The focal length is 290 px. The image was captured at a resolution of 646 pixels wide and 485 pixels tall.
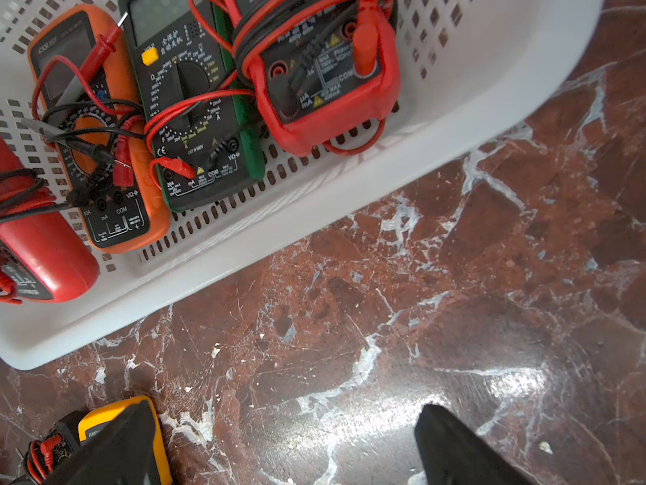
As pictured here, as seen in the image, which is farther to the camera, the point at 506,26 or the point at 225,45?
the point at 225,45

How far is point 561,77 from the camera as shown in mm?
98

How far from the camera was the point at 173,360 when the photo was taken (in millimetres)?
268

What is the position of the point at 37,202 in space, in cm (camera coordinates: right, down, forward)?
(-14.1, -1.8, 12.8)

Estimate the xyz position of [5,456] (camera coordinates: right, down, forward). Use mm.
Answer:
(-444, 280, 350)

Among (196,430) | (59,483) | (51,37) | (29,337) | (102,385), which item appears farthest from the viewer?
(102,385)

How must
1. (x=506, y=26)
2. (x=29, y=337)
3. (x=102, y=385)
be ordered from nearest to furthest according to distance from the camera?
(x=506, y=26) < (x=29, y=337) < (x=102, y=385)

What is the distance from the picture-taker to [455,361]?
0.698 ft

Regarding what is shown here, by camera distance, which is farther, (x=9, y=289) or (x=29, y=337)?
(x=29, y=337)

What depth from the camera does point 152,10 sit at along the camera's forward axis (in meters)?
0.204

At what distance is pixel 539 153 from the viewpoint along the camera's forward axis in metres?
0.193

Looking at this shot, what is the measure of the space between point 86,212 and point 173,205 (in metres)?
0.090

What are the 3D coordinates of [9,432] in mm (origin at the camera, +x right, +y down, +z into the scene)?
(-428, 242, 344)

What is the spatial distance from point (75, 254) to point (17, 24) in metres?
0.211

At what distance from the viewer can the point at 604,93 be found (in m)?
0.185

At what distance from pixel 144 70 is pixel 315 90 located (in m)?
0.145

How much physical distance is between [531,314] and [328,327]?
129 millimetres

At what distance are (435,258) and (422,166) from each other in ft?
0.372

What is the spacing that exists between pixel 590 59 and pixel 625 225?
0.087 metres

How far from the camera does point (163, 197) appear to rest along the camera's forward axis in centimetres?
20.8

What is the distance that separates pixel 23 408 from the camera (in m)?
0.332

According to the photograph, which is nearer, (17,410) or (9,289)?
(9,289)

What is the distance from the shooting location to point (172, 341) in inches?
10.51
